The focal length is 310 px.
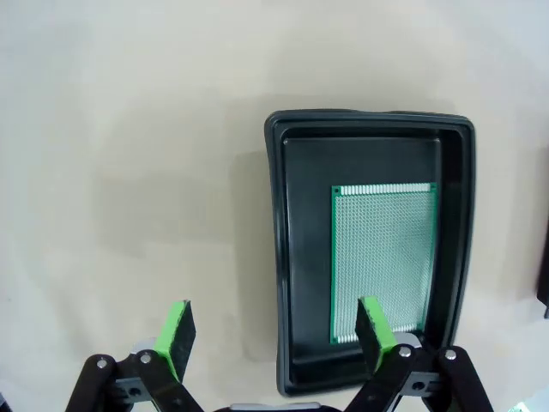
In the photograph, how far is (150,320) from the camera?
0.208 m

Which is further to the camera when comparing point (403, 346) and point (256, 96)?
point (256, 96)

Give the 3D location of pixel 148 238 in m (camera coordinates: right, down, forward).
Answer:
(-0.085, 0.019, 0.197)

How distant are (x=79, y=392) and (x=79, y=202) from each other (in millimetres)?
149

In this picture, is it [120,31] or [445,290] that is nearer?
[120,31]

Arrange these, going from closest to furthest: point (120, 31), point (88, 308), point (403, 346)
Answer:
1. point (403, 346)
2. point (120, 31)
3. point (88, 308)

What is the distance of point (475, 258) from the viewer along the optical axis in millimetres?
222

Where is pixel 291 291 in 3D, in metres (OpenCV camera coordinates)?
(0.011, 0.056, 0.210)

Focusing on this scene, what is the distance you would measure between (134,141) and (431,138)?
0.202 m

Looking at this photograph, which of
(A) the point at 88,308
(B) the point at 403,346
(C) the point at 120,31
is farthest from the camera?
(A) the point at 88,308

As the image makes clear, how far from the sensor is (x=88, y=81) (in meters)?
0.173

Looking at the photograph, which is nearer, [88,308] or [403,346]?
[403,346]

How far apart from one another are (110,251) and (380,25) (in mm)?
249

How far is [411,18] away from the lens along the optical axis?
18.2cm

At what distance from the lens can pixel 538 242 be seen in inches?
8.98

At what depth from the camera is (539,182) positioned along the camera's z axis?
0.708 feet

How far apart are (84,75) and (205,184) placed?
119 millimetres

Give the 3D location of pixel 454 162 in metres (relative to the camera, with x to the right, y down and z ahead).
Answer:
(0.124, -0.033, 0.188)

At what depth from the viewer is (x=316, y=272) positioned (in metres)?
0.209

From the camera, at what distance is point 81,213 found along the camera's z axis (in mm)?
189

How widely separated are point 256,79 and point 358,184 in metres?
0.096

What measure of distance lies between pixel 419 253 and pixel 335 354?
0.330ft

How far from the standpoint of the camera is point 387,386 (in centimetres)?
8.1
